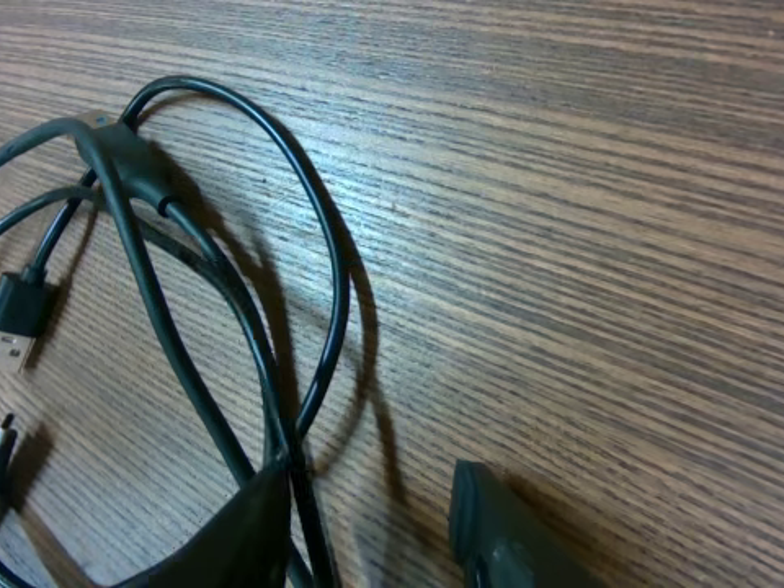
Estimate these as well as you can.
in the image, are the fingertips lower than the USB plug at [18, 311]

Yes.

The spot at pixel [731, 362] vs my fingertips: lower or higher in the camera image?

In the camera image, the spot at pixel [731, 362] appears higher than the fingertips.

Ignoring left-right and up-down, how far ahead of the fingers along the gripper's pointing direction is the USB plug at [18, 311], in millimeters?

The USB plug at [18, 311]: 62 millimeters.

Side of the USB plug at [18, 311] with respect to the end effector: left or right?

I'd say left.

